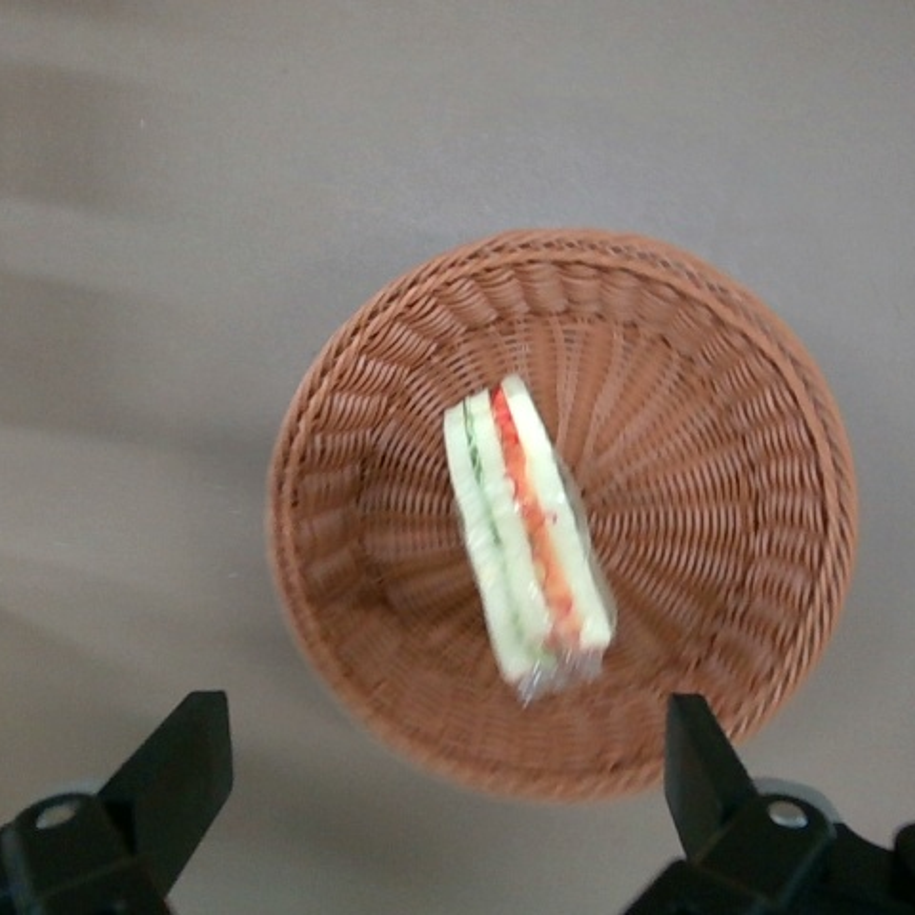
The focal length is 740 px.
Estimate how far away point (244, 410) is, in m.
0.419
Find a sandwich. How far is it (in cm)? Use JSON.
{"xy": [527, 540], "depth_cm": 32.7}
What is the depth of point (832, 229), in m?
0.394
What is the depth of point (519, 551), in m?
0.323
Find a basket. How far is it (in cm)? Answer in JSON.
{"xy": [732, 408], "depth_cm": 39.6}
